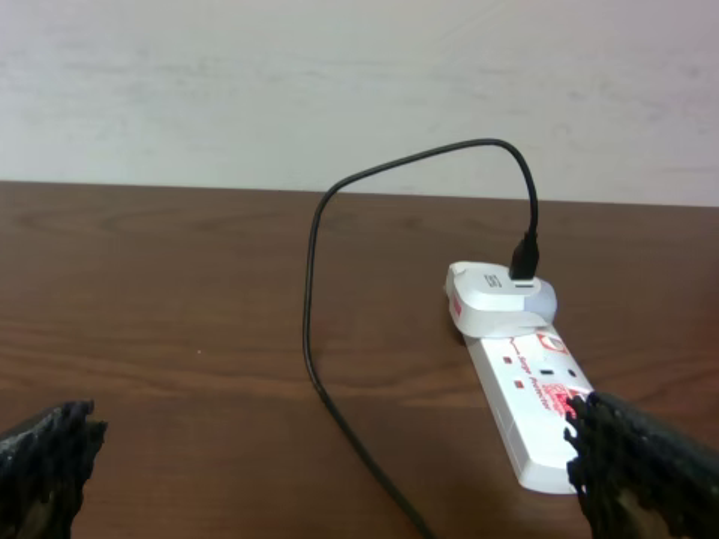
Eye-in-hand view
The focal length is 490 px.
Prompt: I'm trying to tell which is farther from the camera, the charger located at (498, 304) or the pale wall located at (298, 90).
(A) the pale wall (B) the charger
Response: A

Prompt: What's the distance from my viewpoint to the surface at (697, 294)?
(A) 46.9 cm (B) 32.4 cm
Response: A

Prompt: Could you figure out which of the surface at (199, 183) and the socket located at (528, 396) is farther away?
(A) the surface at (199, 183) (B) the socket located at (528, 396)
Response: A

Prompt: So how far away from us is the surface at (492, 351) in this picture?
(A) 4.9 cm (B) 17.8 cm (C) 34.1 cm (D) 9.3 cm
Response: C

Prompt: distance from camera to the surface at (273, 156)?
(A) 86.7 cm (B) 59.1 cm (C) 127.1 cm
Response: B

